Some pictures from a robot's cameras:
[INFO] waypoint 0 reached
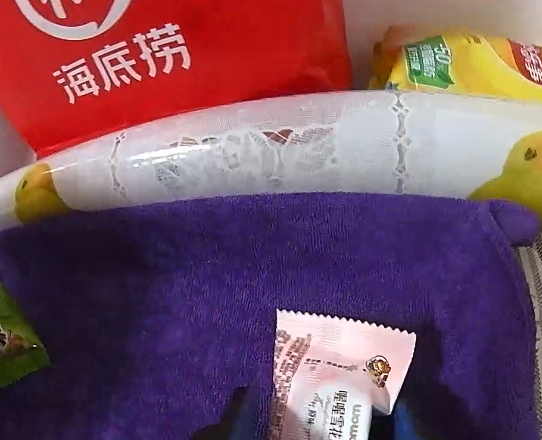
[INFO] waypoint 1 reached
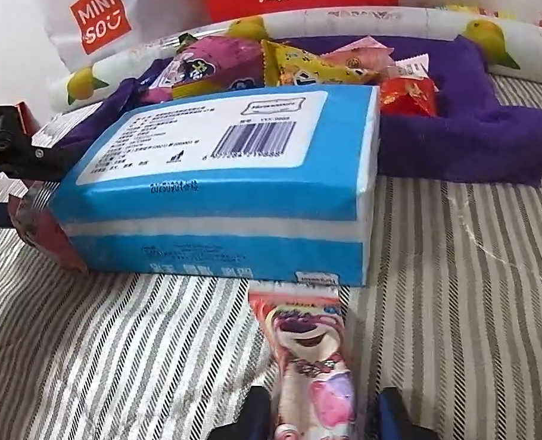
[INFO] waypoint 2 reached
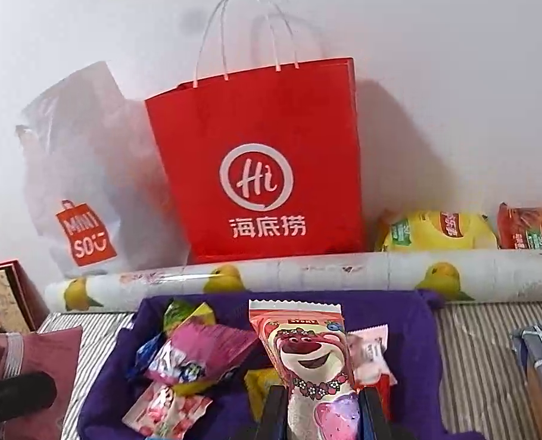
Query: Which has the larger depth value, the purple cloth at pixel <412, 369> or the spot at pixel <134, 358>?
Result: the spot at pixel <134, 358>
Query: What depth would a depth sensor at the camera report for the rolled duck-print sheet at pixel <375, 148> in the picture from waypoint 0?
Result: approximately 13 centimetres
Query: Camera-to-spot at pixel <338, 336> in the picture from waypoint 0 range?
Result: approximately 12 centimetres
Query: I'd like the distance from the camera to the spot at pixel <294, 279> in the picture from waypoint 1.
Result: approximately 16 centimetres
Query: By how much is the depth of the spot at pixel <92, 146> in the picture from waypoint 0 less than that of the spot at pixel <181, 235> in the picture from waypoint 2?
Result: 34 centimetres
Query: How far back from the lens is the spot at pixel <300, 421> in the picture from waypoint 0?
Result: approximately 10 centimetres
